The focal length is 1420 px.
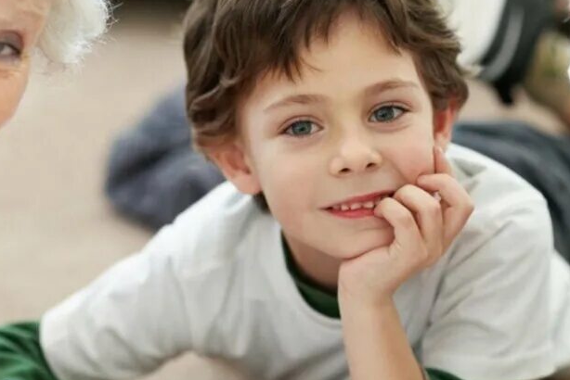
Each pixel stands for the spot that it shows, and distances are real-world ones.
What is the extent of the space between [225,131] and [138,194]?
2.20 ft

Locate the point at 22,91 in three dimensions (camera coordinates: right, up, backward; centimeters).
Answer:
(-21, 8, -115)

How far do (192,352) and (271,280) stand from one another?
0.75 ft

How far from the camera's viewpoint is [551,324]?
152 cm

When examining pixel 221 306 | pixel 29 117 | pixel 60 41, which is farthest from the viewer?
pixel 29 117

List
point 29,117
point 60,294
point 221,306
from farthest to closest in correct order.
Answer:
point 29,117, point 60,294, point 221,306

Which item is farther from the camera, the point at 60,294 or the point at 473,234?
the point at 60,294

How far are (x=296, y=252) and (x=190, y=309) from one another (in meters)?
0.12

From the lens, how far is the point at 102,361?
1.46 meters

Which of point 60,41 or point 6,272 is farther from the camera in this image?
point 6,272

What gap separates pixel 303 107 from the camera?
1271 millimetres

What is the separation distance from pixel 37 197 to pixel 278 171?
89cm

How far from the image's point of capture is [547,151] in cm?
191

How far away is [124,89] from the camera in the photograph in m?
2.54

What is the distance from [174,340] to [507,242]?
0.36 metres

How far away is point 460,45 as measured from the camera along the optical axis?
1.38 metres

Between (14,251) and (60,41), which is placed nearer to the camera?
(60,41)

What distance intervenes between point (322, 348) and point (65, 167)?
34.4 inches

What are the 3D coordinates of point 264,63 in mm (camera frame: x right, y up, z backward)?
(-19, 115, -1284)

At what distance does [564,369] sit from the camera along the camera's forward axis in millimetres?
1625

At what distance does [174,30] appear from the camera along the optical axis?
2.84 metres

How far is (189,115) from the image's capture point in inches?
54.9

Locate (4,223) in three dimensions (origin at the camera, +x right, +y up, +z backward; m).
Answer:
(-0.40, -0.05, -2.01)
